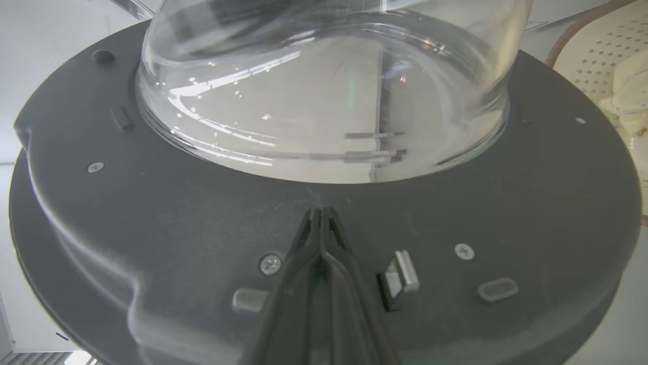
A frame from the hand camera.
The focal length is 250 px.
**Question:** What is the distance between the camera and the spot at pixel 603,69 (inches)?
**Answer:** 15.6 inches or so.

